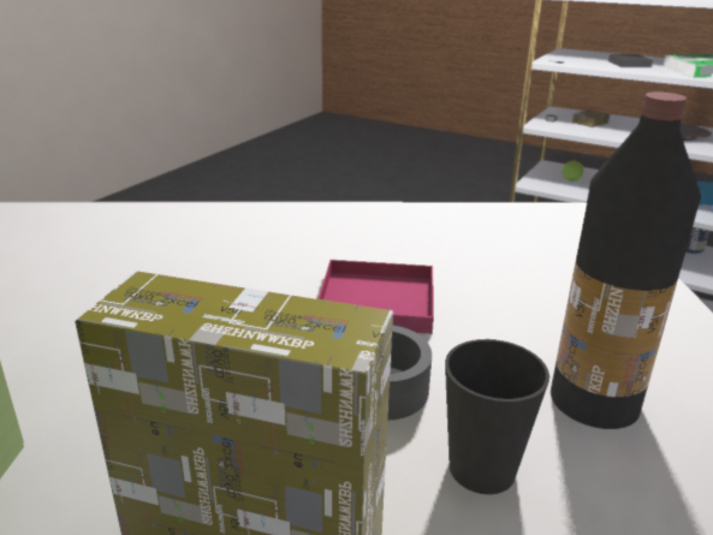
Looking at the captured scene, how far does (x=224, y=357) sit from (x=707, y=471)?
47.0 cm

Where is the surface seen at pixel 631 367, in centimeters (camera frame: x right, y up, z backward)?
(25.2, -9.1, -59.7)

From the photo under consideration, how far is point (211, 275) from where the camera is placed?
2.913ft

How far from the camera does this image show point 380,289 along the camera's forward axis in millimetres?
858

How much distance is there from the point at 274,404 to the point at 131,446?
11.7 centimetres

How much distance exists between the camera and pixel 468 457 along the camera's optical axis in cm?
53.9

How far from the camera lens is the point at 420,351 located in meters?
0.661

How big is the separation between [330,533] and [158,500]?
0.121 metres

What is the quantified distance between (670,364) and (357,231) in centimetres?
48.7

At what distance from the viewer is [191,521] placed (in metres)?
0.427

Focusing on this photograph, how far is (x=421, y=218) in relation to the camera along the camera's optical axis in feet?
3.528

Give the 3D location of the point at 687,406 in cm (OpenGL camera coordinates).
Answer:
(33.5, -14.1, -66.3)

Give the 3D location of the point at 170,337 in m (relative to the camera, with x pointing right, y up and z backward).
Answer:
(-0.105, -0.039, -0.358)

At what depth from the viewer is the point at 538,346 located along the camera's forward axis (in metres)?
0.752

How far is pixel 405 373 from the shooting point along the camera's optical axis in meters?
0.625

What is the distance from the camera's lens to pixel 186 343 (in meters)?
0.356

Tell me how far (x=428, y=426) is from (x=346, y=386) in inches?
12.34
